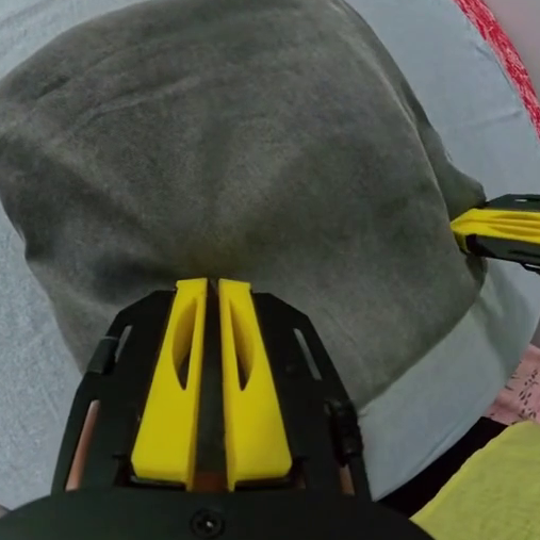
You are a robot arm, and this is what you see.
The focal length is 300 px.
From the camera's point of view, is the surface at (x=435, y=79) more than 6 inches away? Answer yes or no.
Yes.
Estimate how far from the lens the surface at (x=310, y=238) is. (in inches) Roughly is fine. Number only.
8
Can you tell if the surface at (x=7, y=358) is closer to the camera than the surface at (x=306, y=436)? Answer yes or no.
No.
please estimate depth for the surface at (x=442, y=378)
(in inches) Roughly is fine. Number only.
10
Compute the depth of the surface at (x=263, y=472) in camera coordinates. (in inches) Roughly is fine. Number only.
2
The surface at (x=274, y=447): less than 1 inch from camera? Answer yes or no.
No.
